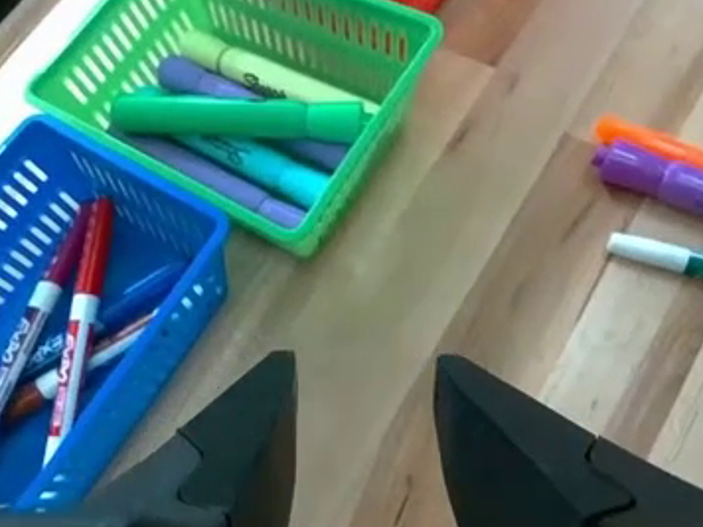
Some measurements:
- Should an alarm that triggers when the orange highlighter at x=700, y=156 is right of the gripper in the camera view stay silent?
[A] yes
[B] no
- [B]
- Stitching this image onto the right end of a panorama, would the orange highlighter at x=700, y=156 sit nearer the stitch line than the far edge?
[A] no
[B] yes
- [A]
